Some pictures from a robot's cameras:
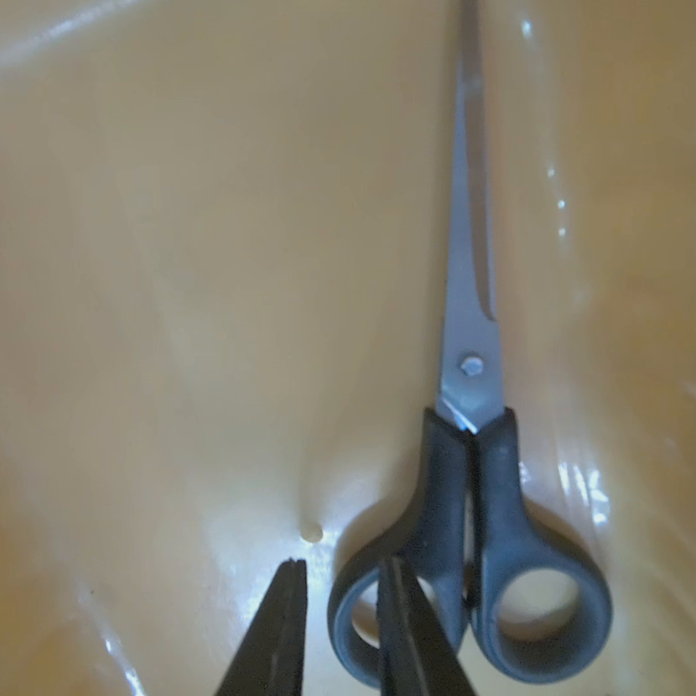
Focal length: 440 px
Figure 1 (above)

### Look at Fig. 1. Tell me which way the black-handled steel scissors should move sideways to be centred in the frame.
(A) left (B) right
A

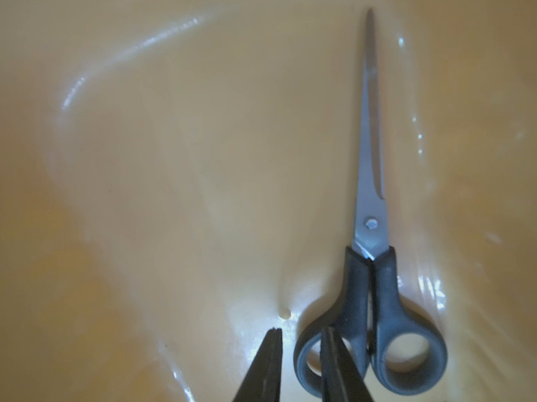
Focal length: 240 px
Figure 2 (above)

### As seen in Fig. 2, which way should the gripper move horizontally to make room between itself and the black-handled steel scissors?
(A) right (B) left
B

